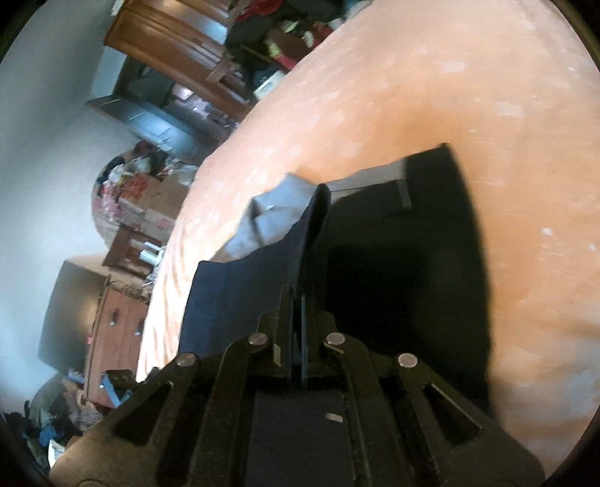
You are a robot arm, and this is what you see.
**Question:** Pick the farther one: the spot at pixel (437, 292) or the wooden cabinet at (116, 333).
**Answer:** The wooden cabinet at (116, 333)

**Question:** What's the depth to the spot at pixel (240, 152)? Answer in m.
**Answer:** 0.686 metres

**Question:** Which is the far one, the spot at pixel (377, 99) or the spot at pixel (155, 228)?
**Answer:** The spot at pixel (155, 228)

**Question:** Say the depth of the spot at pixel (144, 279). Answer in m.
**Answer:** 1.357 metres

**Question:** Compute the norm of the vector from the wooden cabinet at (116, 333) to the spot at pixel (437, 292). Answer in m.
**Answer:** 1.366 metres

